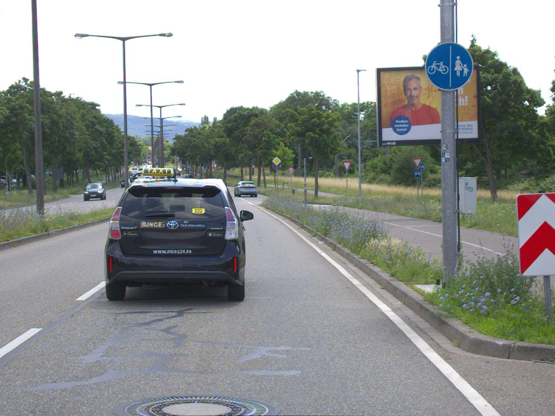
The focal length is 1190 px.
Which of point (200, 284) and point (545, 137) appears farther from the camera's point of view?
point (545, 137)

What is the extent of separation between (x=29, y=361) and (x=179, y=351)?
141 cm

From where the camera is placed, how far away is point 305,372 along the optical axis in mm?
9695

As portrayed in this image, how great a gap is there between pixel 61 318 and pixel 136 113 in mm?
55871

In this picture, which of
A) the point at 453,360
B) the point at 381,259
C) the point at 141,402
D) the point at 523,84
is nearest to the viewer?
the point at 141,402

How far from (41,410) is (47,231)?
81.0 ft

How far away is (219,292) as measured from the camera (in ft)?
45.5

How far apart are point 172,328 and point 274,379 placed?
3.32m

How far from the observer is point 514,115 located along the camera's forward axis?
8020cm

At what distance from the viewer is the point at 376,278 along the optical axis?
62.9 feet

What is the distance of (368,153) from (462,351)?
6457cm

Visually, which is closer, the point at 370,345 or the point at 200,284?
the point at 370,345

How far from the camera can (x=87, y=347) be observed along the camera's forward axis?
10976 millimetres

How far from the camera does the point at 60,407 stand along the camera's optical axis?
812cm

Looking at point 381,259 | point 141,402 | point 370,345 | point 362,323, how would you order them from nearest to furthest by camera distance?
1. point 141,402
2. point 370,345
3. point 362,323
4. point 381,259

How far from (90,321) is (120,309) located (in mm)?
989

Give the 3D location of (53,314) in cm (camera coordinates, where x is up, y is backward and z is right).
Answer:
(-123, -1384, -261)

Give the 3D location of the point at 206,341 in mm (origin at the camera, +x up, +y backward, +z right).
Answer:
(-1285, -11494, -688)

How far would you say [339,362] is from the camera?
10.2 m

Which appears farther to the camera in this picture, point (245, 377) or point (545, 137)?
point (545, 137)

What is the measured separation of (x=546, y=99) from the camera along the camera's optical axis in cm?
7867

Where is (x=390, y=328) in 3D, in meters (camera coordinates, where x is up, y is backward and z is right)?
(-1.27, -12.68, 1.20)

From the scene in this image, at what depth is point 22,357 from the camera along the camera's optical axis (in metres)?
10.4
